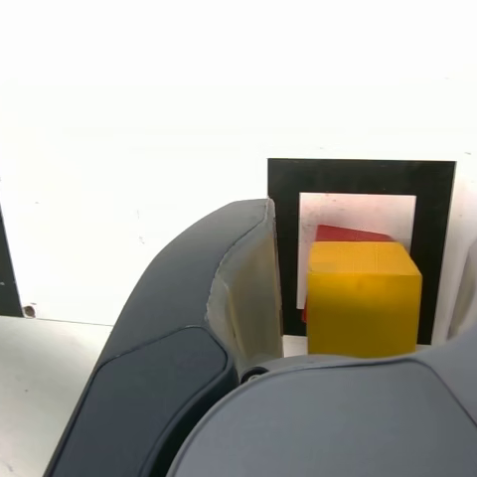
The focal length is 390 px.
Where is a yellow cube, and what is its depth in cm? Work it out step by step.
Position in the image: (364, 283)
Opposite edges: (308, 299), (419, 299)
Size in pixels = 419 - 308 = 111 px
Actual size: about 4.1 cm
Distance = focal length * actual size / size in pixels = 390 * 4.1 / 111 = 14.4 cm
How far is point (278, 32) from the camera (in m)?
0.19
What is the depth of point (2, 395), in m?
0.29
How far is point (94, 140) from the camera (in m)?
0.22
